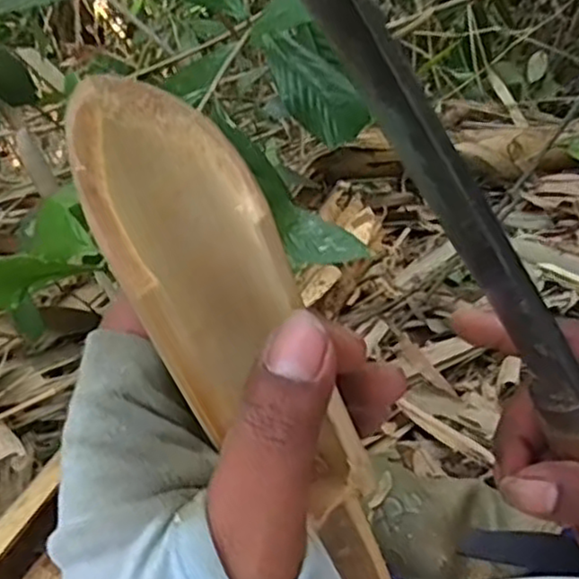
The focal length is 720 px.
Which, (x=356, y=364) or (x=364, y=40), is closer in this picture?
(x=356, y=364)

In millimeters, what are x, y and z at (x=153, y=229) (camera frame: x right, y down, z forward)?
(-32, -14, 168)

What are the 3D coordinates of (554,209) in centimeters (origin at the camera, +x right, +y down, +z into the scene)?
(39.8, -11.9, 109.4)

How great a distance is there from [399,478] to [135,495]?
472 mm

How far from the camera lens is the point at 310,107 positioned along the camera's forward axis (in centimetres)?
69.6

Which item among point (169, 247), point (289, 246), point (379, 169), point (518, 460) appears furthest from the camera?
point (379, 169)

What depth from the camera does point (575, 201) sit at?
3.583 feet

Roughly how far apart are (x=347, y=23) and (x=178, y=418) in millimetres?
2036

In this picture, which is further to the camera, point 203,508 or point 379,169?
point 379,169

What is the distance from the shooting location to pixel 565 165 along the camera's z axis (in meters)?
1.24

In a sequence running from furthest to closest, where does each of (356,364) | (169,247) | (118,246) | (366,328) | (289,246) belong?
(366,328) > (289,246) > (356,364) > (169,247) > (118,246)

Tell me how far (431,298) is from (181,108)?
0.74m

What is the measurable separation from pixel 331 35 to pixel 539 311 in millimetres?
1943

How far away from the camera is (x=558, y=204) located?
109.7 centimetres

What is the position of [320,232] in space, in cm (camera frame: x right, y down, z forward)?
(2.8, -5.0, 63.6)

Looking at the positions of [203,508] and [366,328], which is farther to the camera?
[366,328]

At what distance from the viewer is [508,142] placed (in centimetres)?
121.0

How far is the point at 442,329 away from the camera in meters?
0.86

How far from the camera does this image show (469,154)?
3.672ft

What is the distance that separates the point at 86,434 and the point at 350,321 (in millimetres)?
677

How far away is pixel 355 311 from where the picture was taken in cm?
85.6

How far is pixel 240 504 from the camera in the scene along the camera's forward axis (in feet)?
0.53

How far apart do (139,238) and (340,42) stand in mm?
1952
